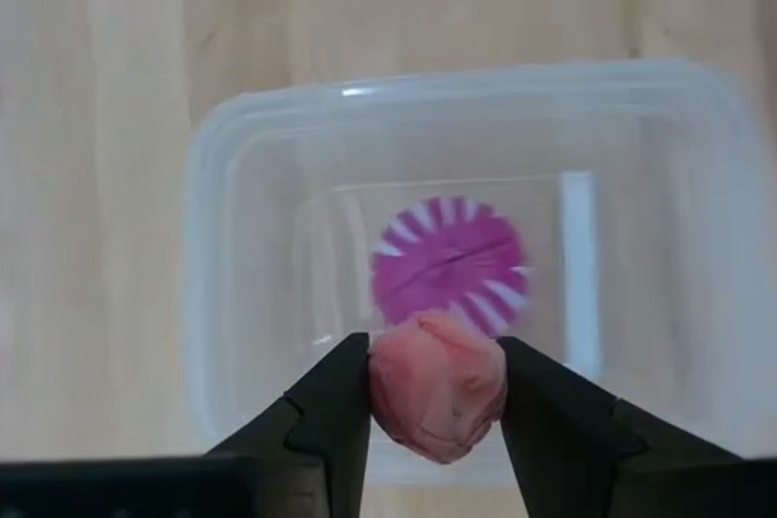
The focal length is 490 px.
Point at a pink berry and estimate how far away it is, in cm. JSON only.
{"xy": [436, 383], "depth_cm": 8.9}
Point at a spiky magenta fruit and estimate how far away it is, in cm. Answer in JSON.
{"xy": [449, 264], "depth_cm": 15.0}
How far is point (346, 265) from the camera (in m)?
0.20
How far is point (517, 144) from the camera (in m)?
0.20
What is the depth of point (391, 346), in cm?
9.4
